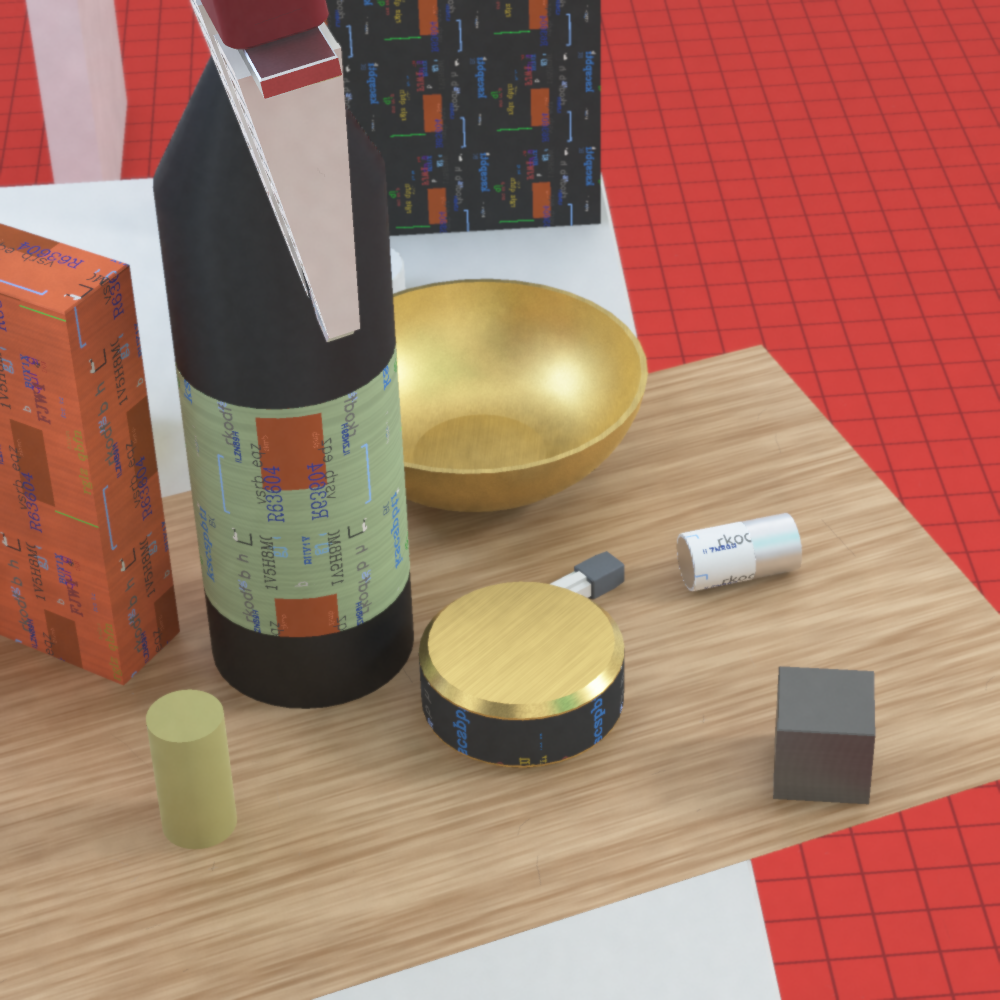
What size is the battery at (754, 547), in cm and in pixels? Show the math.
Real size ≈ 5.4 cm
Opposite edges: (678, 563), (799, 539)
Size in the image = √((799 − 678)² + (563 − 539)²) = 123 px
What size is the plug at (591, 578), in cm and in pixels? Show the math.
Real size ≈ 2.7 cm
Opposite edges: (569, 589), (622, 563)
Size in the image = √((622 − 569)² + (589 − 563)²) = 59 px
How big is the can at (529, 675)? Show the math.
Real size ≈ 8.3 cm
Opposite edges: (420, 675), (623, 675)
Size in the image = 623 − 420 = 203 px
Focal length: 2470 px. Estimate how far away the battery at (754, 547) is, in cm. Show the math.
Distance from the camera = focal length × real size ÷ size in the image = 2470 × 5.4 ÷ 123 = 108.4 cm
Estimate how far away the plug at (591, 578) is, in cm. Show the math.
Distance from the camera = focal length × real size ÷ size in the image = 2470 × 2.7 ÷ 59 = 113.0 cm
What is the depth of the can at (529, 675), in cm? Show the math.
Distance from the camera = focal length × real size ÷ size in the image = 2470 × 8.3 ÷ 203 = 101.0 cm
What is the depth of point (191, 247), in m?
0.913
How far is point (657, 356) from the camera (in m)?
2.538
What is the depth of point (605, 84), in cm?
300.3
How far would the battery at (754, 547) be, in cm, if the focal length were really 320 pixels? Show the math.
Distance from the camera = focal length × real size ÷ size in the image = 320 × 5.4 ÷ 123 = 14.0 cm
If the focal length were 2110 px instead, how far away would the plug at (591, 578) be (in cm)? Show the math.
Distance from the camera = focal length × real size ÷ size in the image = 2110 × 2.7 ÷ 59 = 96.6 cm
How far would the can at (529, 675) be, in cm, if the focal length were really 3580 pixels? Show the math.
Distance from the camera = focal length × real size ÷ size in the image = 3580 × 8.3 ÷ 203 = 146.4 cm
